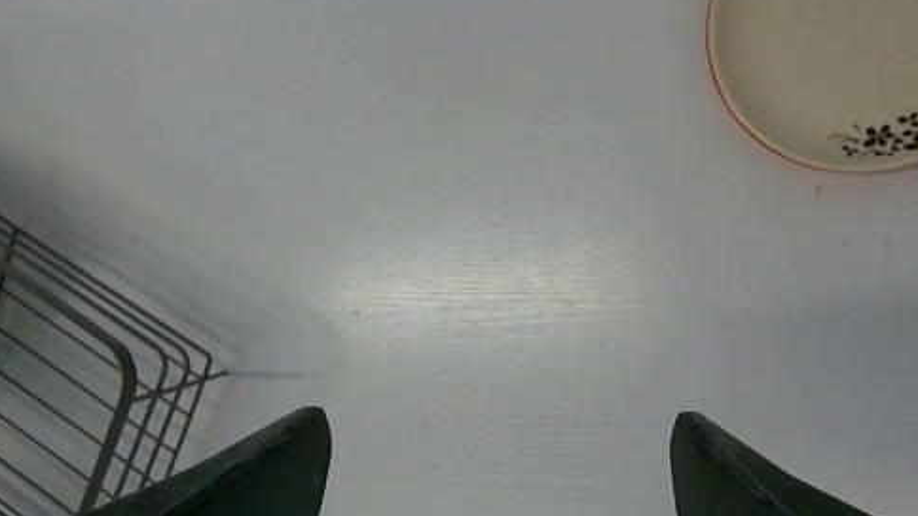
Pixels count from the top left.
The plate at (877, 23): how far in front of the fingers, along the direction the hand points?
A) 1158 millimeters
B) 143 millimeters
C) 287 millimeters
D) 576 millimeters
C)

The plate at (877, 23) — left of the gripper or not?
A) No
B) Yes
A)

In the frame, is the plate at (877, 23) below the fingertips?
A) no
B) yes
A)

